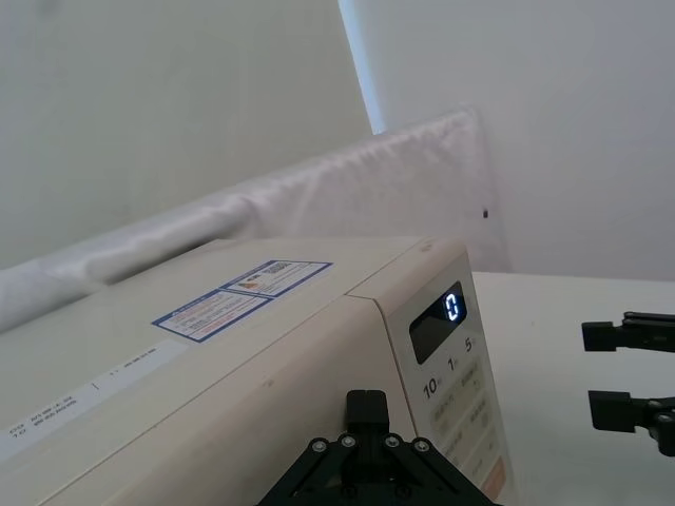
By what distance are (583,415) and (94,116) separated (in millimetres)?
620

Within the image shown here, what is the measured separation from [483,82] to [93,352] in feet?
2.53

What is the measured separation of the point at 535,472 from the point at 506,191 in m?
0.58

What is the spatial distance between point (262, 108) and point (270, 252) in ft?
1.41

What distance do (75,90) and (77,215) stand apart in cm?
14.3

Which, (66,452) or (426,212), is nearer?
(66,452)

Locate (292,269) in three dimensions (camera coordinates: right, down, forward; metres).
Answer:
(-0.030, 0.010, 0.261)

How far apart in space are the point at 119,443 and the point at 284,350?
6.6 centimetres

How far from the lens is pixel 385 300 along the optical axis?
190 mm

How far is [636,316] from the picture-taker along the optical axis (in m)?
0.26

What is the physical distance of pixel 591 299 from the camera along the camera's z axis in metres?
0.59

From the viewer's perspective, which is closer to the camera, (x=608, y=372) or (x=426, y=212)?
(x=608, y=372)

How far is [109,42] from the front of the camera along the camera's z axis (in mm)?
500

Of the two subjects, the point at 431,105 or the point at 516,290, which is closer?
the point at 516,290

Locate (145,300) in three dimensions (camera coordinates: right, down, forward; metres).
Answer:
(-0.136, 0.033, 0.289)

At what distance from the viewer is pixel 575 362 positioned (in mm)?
479

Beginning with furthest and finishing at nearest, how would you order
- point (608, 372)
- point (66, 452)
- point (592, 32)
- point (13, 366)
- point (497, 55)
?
point (497, 55)
point (592, 32)
point (608, 372)
point (13, 366)
point (66, 452)

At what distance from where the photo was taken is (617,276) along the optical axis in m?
0.77

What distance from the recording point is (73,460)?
0.480 feet

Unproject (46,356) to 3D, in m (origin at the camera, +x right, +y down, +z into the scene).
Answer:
(-0.165, 0.058, 0.233)

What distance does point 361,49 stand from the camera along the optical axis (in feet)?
2.84

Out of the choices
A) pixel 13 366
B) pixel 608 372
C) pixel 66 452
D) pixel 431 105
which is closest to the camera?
pixel 66 452

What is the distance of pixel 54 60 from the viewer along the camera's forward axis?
45.8 centimetres
